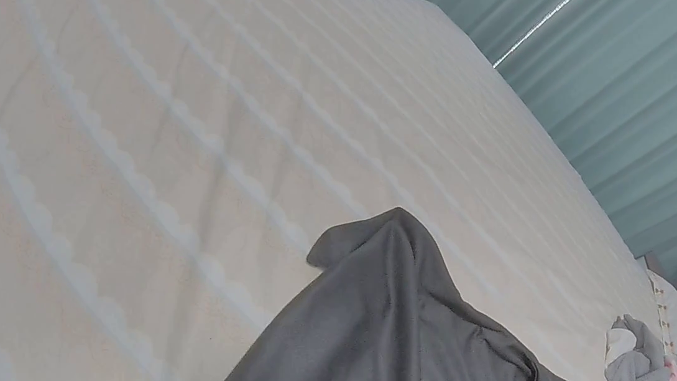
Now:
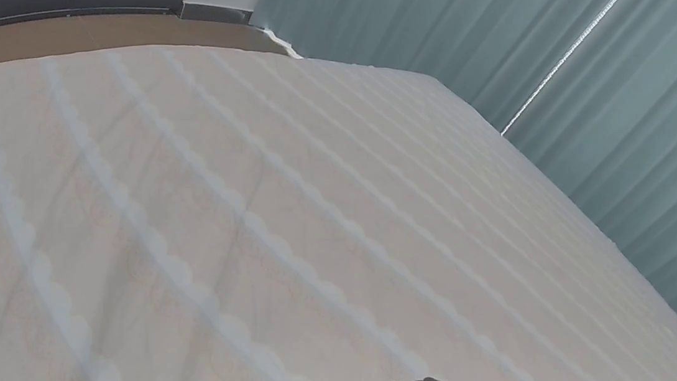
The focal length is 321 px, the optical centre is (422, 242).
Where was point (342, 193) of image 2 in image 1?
[363, 89]
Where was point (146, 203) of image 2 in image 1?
[243, 78]
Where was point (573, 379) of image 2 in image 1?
[515, 244]
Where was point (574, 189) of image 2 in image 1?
[554, 125]
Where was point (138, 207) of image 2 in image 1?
[238, 80]
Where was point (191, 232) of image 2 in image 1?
[274, 99]
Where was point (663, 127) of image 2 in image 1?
[644, 82]
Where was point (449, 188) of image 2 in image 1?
[439, 99]
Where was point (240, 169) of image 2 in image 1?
[297, 64]
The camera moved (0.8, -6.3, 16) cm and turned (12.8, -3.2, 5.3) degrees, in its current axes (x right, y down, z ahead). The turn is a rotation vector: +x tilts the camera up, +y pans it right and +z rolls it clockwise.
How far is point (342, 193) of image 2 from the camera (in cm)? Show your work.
Match in image 1: (363, 89)
Lens distortion: too large to triangulate
Depth by eye ≈ 33.5 cm
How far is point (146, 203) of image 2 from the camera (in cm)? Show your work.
Match in image 1: (243, 78)
Lens distortion: too large to triangulate
Depth by eye ≈ 19.1 cm
